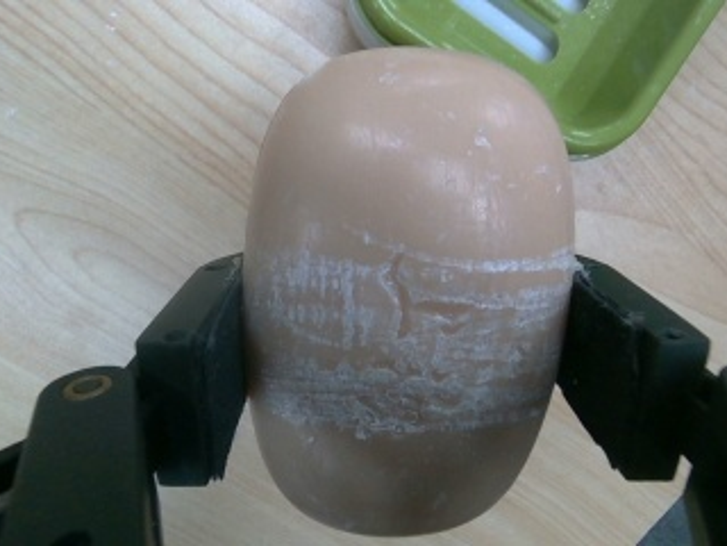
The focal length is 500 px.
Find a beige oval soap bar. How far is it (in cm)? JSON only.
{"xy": [407, 269], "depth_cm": 7.0}
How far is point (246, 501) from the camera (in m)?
0.192
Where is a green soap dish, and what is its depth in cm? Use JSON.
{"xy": [598, 51], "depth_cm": 15.9}
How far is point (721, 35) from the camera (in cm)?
16.9
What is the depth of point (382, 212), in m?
0.068
